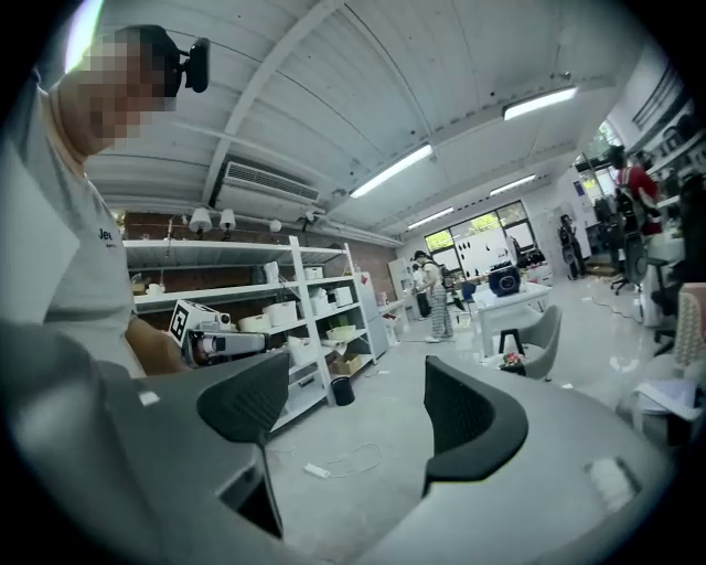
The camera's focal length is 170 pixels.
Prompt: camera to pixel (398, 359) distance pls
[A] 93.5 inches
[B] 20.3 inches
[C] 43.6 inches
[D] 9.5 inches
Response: [A]

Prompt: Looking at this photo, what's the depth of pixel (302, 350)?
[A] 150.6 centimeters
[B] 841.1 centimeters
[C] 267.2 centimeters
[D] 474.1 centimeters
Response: [A]

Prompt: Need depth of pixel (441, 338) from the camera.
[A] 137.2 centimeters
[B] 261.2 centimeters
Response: [B]

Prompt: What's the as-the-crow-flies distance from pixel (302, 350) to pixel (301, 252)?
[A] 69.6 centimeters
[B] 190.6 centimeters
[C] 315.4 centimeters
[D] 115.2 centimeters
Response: [D]

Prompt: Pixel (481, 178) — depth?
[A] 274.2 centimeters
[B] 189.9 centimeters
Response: [A]

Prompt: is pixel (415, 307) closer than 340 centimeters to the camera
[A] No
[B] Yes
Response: [A]

